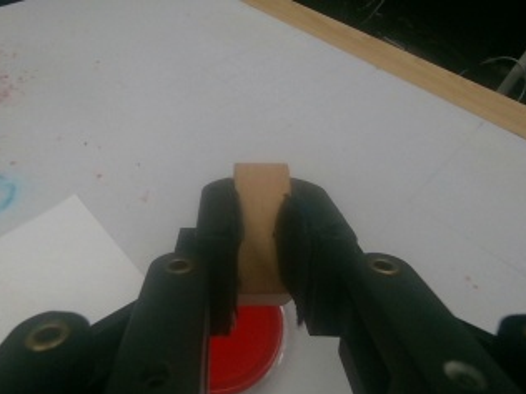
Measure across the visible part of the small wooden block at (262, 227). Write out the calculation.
Actual span ≈ 3.8 cm
Edge pixels: (262, 163), (262, 303)
Apparent span = 303 - 163 = 140 px
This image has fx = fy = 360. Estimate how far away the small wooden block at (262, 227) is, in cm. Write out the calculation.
Depth = focal length * actual span / apparent span = 360 * 3.8 / 140 = 9.8 cm
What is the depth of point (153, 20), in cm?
44.6
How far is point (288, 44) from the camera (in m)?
0.422
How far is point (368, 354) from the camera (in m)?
0.065
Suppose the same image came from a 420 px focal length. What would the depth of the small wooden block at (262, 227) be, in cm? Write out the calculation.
Depth = focal length * actual span / apparent span = 420 * 3.8 / 140 = 11.4 cm
